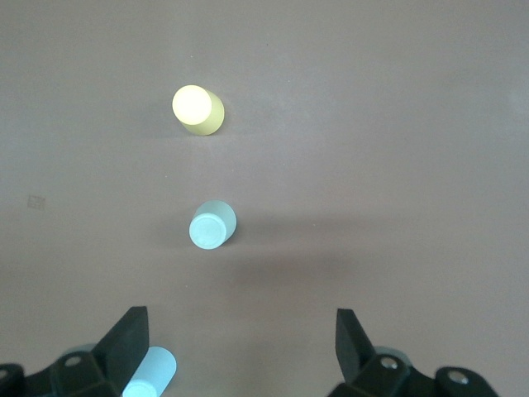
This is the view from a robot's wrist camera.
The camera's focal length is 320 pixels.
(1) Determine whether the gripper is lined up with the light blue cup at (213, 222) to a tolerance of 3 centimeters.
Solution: No.
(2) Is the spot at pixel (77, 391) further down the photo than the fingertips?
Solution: Yes.
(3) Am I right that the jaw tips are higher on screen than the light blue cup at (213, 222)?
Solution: No.
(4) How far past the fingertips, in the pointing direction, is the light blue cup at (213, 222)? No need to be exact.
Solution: Approx. 32 centimeters.
